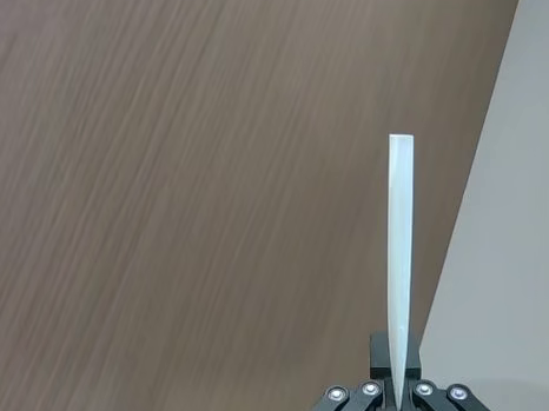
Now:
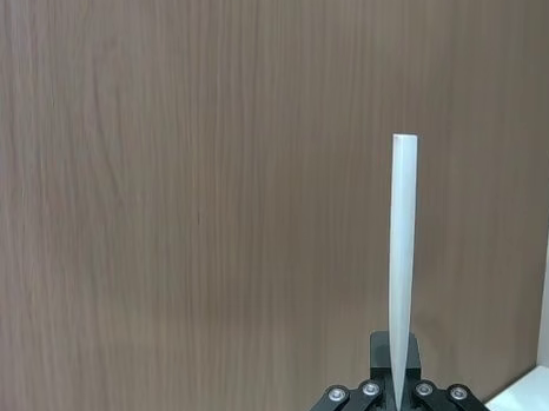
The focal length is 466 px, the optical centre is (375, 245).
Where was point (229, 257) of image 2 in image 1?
[91, 252]
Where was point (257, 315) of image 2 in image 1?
[100, 334]
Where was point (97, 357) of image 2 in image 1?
out of view
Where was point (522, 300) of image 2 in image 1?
hidden
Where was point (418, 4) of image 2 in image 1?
[368, 84]
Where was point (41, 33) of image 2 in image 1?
out of view
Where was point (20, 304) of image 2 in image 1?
out of view
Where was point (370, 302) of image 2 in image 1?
[237, 360]
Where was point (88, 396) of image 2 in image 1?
out of view
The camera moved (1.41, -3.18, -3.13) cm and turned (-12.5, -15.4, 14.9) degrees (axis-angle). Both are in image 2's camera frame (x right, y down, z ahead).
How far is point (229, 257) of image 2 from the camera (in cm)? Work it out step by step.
In image 1: (91, 252)
Lens distortion: small
With the camera's turn undone = (91, 252) rotated by (12.5, 15.4, -14.9) degrees = (237, 205)
Parallax in y = 205 − 257 = -52 px
Pixels from centre = 205 − 245 = -40 px
Depth = (focal length × move down − pixels from centre × move ahead) ÷ parallax = (466 × (-3.18) − (-40) × (-3.13)) ÷ (-52) = (-1481.88 − 125.2) ÷ (-52) = -1607.08 ÷ (-52) = 30.9 cm
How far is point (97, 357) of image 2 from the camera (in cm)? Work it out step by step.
In image 1: out of view, so can't triangulate
Estimated depth ≈ 25.9 cm
